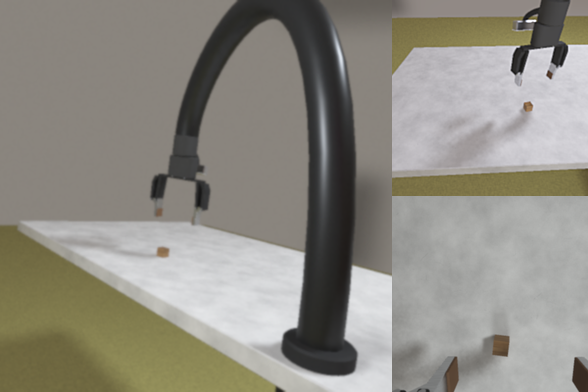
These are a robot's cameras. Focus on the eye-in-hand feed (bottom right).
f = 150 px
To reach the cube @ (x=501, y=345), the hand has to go left.
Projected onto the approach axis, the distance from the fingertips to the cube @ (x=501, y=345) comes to 70 mm.
